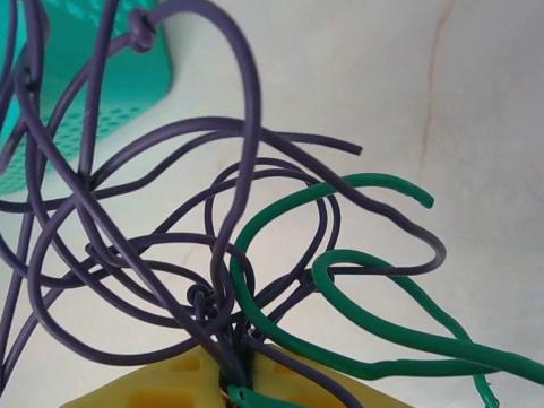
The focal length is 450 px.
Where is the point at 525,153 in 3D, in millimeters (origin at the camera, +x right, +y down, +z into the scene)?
(86, -17, 158)

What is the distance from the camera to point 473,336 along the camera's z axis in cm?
16.9

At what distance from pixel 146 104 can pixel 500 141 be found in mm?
178

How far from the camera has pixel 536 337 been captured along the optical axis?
6.21 inches

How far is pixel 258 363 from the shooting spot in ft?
0.26

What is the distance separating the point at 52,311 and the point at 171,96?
20.6 centimetres

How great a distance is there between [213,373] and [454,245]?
124 millimetres

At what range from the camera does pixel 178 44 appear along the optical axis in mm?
250

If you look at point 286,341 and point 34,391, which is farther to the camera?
point 34,391

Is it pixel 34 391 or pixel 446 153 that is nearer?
pixel 446 153

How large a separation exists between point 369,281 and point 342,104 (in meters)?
0.08

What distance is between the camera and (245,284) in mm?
92

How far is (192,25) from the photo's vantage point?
243 mm

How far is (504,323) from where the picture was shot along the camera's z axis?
16.3 cm

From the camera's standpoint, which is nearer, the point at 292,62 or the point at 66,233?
the point at 292,62

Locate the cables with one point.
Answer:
[157, 265]

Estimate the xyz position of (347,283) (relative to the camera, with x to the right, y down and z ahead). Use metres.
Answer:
(0.032, 0.034, 0.196)

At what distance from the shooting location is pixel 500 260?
0.536 feet
